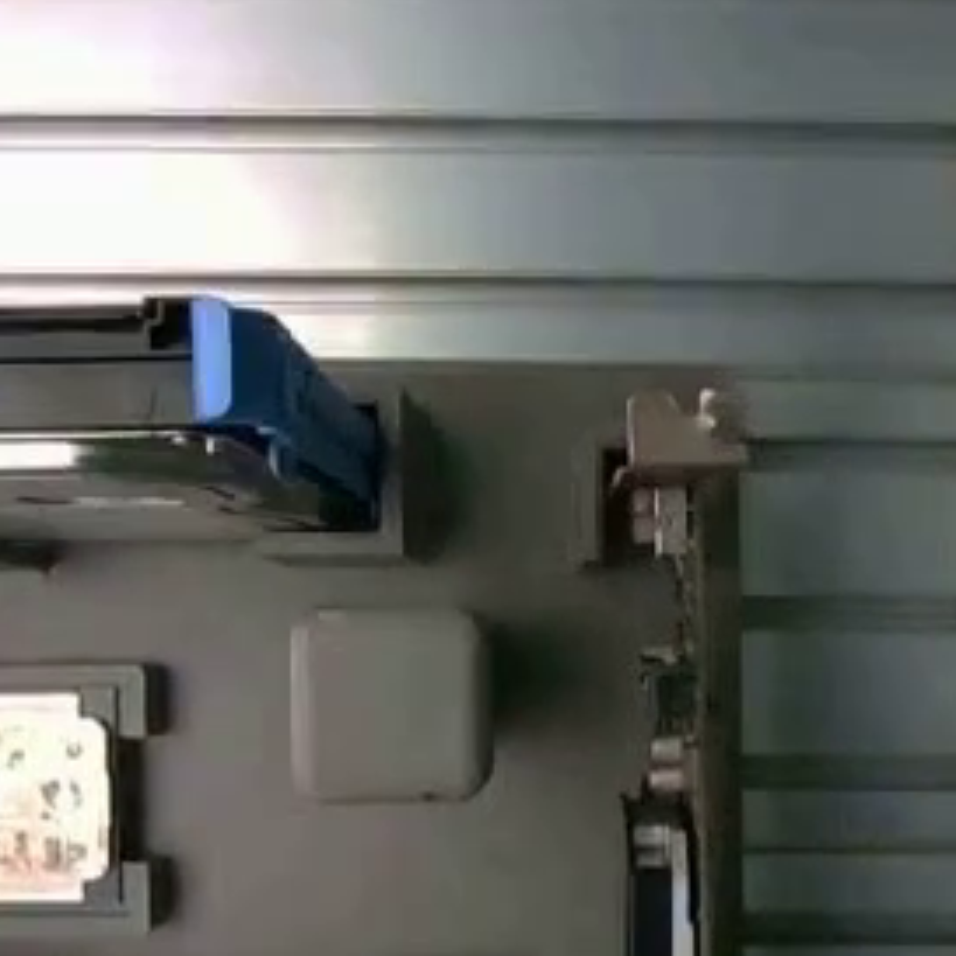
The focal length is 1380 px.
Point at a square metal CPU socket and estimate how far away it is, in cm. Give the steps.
Pixel: (26, 747)
Edge pixels: (40, 667), (40, 933)
Span in the image = 933 - 667 = 266 px
Actual span ≈ 6.4 cm
Distance = focal length × actual span / span in the image = 1380 × 6.4 / 266 = 33.2 cm
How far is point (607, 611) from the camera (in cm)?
34.2
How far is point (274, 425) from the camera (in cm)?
19.5
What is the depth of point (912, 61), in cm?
34.2
